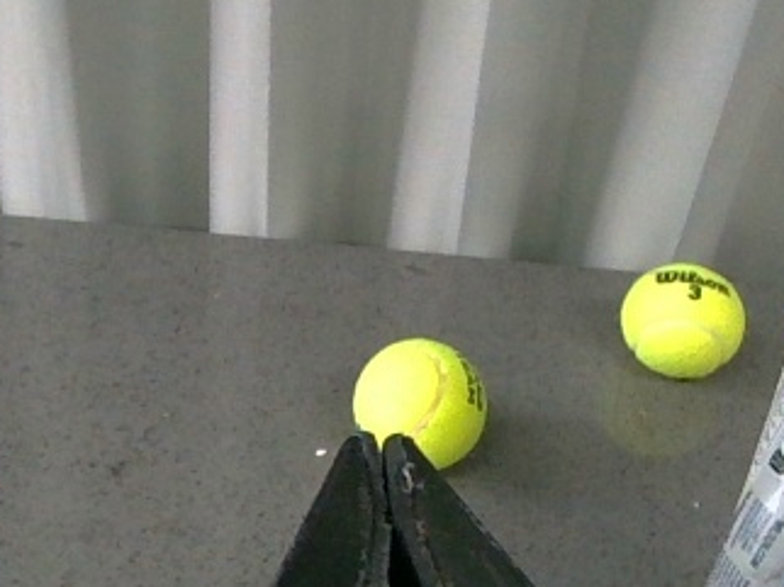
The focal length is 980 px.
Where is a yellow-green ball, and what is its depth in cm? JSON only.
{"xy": [682, 315], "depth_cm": 56.3}
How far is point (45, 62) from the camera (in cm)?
64.6
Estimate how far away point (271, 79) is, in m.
0.634
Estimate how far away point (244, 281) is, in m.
0.662
